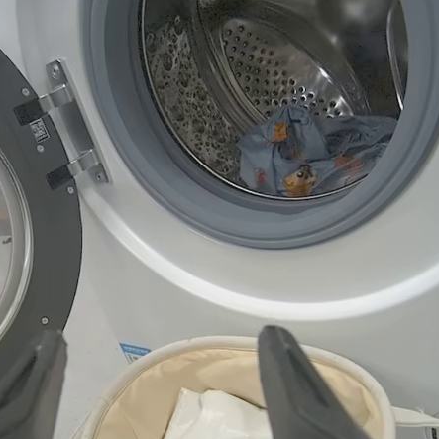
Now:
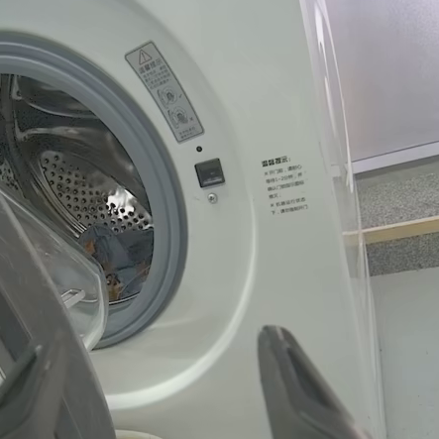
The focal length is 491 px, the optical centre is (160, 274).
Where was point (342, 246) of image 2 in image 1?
out of view
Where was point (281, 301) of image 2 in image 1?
out of view
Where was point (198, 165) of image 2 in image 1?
out of view
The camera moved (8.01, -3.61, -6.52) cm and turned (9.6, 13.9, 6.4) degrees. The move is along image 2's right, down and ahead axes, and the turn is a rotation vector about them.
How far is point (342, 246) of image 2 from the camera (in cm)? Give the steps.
Match in image 1: out of view, so can't triangulate
Estimated depth: about 41.2 cm
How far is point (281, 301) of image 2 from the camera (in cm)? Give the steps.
Match in image 1: out of view, so can't triangulate
Estimated depth: about 44.9 cm
